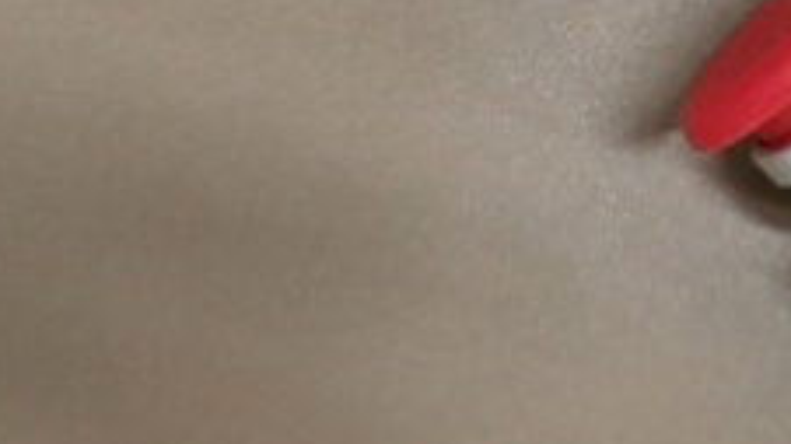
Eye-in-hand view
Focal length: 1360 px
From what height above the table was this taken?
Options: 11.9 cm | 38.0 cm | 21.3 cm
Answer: 21.3 cm
